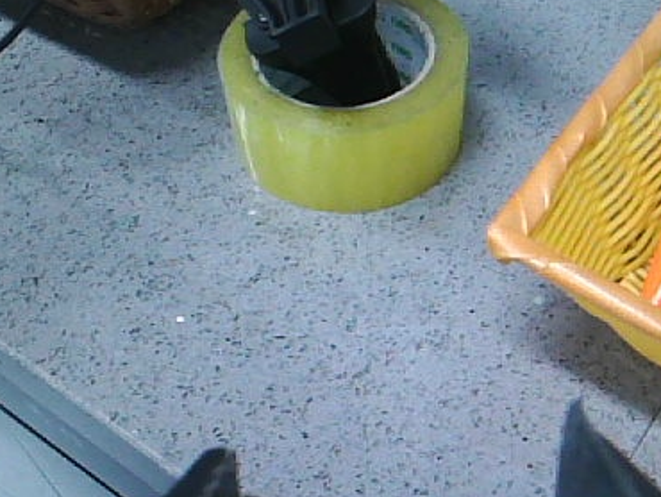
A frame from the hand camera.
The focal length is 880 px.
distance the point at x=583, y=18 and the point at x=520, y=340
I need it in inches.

about 8.5 inches

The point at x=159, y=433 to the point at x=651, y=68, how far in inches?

about 9.5 inches

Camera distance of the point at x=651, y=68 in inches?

about 14.0 inches

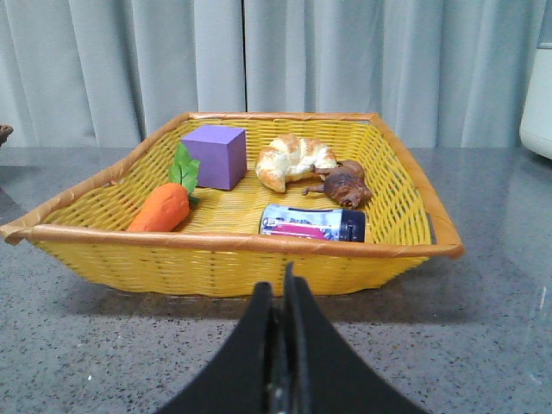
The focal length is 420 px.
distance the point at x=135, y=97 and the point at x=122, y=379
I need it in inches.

about 24.9 inches

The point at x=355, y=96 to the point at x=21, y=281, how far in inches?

about 22.8 inches

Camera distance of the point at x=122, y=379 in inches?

about 9.5 inches

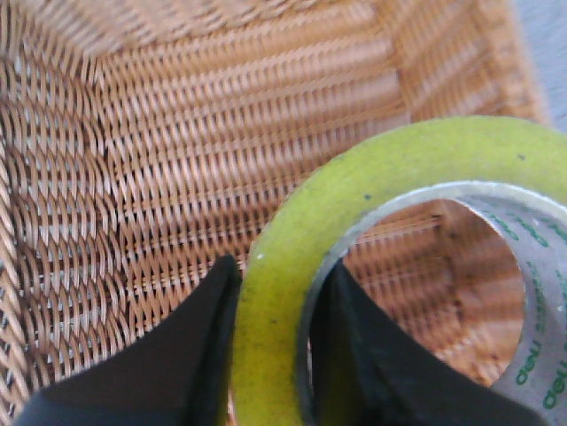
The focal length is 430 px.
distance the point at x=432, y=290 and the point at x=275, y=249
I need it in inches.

about 6.0 inches

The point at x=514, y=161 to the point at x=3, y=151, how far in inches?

about 7.9 inches

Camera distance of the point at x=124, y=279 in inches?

about 9.3 inches

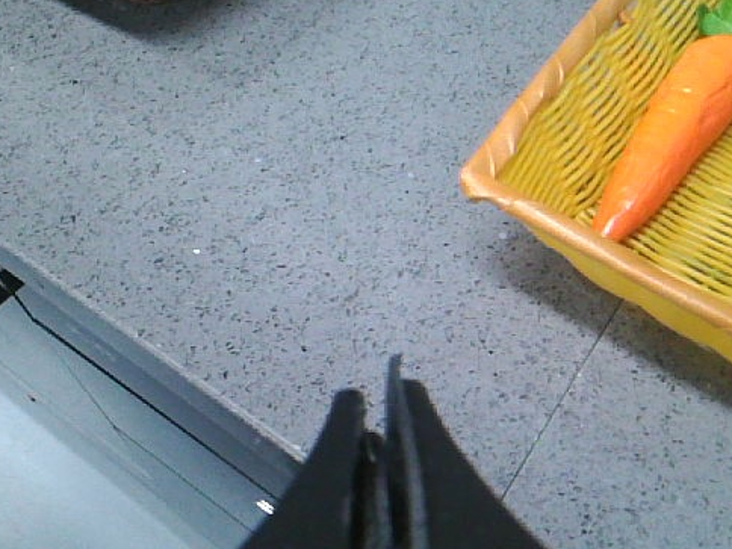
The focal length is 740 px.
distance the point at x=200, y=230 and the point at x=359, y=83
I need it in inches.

about 5.1 inches

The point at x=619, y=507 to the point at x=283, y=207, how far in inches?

about 7.9 inches

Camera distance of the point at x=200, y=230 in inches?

about 14.3 inches

